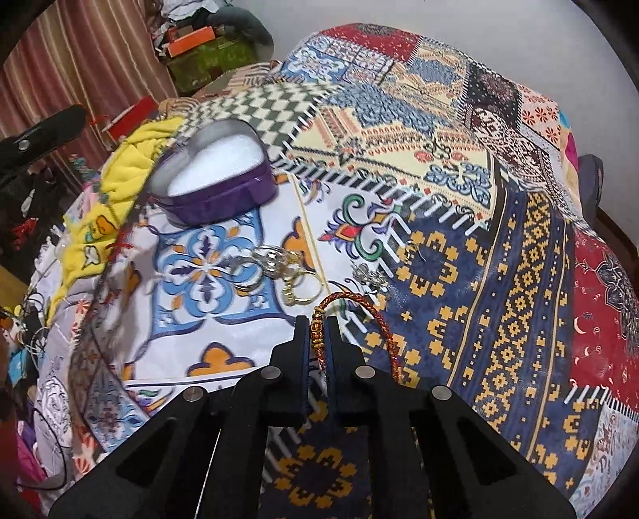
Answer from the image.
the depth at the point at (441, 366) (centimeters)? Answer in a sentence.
From the lens, the point at (441, 366) is about 11.5cm away.

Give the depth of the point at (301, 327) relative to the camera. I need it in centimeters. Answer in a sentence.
From the lens, the point at (301, 327) is about 10.5cm away.

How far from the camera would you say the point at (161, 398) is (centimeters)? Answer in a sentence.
Seen from the camera, the point at (161, 398) lies at a depth of 10.8cm.

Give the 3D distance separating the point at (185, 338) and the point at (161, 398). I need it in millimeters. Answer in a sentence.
Measured in 3D, the distance from the point at (185, 338) to the point at (161, 398) is 41mm.

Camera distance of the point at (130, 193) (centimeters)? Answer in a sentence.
Seen from the camera, the point at (130, 193) lies at a depth of 34.1cm.

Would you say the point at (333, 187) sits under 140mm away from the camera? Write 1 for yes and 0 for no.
0

